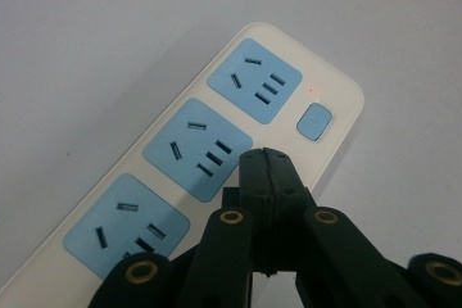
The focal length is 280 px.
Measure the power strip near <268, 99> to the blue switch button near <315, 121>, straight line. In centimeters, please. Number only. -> 2.3
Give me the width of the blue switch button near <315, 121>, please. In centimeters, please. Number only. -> 1.0
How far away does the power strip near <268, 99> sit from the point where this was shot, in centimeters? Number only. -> 12.6
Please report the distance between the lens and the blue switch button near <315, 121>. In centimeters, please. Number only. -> 12.7
